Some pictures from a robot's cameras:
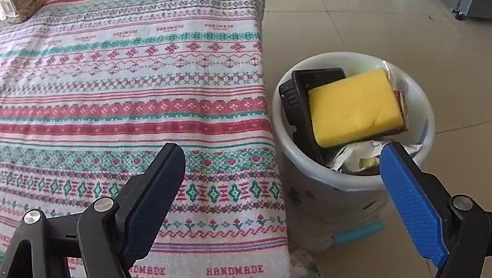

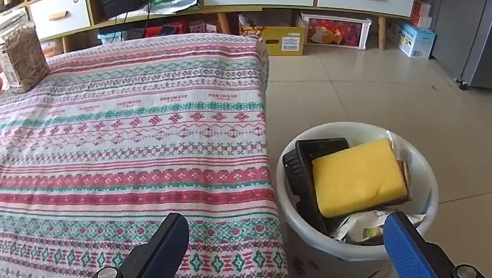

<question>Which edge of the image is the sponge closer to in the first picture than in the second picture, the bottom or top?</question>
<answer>top</answer>
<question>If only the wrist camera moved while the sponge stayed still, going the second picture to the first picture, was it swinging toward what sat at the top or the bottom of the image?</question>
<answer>the bottom</answer>
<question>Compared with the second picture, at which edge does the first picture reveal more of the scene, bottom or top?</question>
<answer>bottom</answer>
